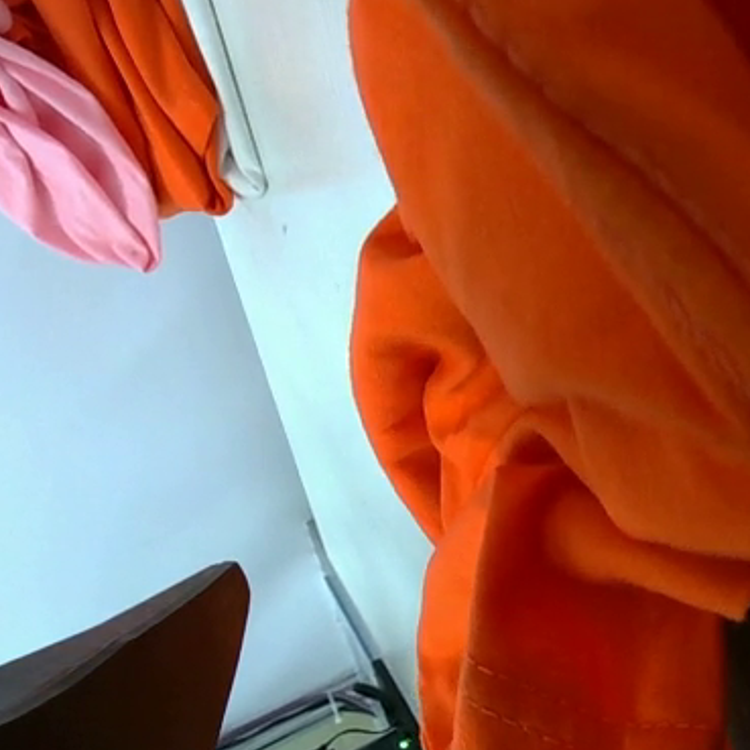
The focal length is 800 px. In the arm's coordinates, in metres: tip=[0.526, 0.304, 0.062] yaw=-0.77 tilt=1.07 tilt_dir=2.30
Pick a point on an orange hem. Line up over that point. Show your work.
Orange hem: pixel (639, 655)
Spot straight below the gripper: (682, 480)
Error right in the picture ~ 0.035 m (measured in the arm's xy plane; from this camera angle, the point appears left of the landing spot)
Error up in the picture ~ 0.014 m (measured in the arm's xy plane; from this camera angle, the point appears below the landing spot)
Picture right, in the arm's axes = (cos(yaw), sin(yaw)) = (cos(-0.77), sin(-0.77)) = (0.718, -0.696)
Picture up, in the arm's axes = (-sin(yaw), cos(yaw)) = (0.696, 0.718)
Move = error right * picture right + error up * picture up = 0.035 * (0.718, -0.696) + 0.014 * (0.696, 0.718) = (0.035, -0.014) m
Goal = tip + move = (0.526, 0.304) + (0.035, -0.014) = (0.561, 0.290) m
Distance to move = sqrt(0.035**2 + (-0.014)**2) = 0.038 m
Lined up before the move (within 0.02 m)? 0.038 >= 0.02, so no
